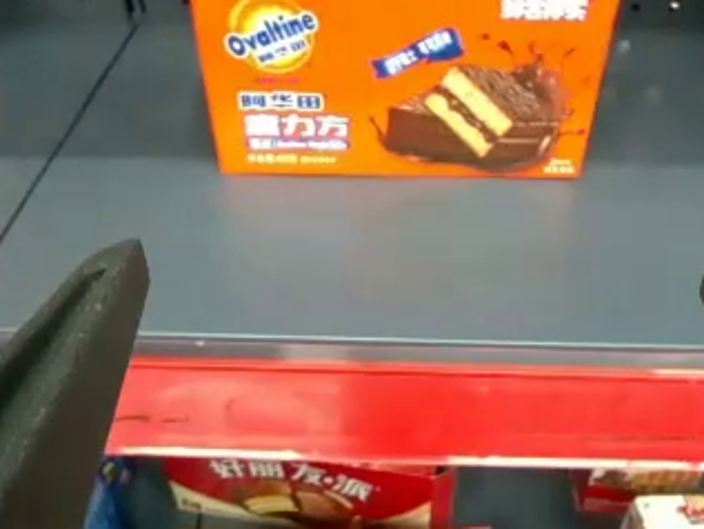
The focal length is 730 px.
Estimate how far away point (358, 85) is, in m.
0.341
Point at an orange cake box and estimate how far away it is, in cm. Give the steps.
Position in the image: (405, 54)
Endpoints: (200, 54), (606, 56)
Span in the image = √((606 − 200)² + (56 − 54)²) = 406 px
True span ≈ 18.7 cm
Depth = focal length × true span / span in the image = 730 × 18.7 / 406 = 33.6 cm
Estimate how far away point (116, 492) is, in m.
0.617
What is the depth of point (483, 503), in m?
0.643
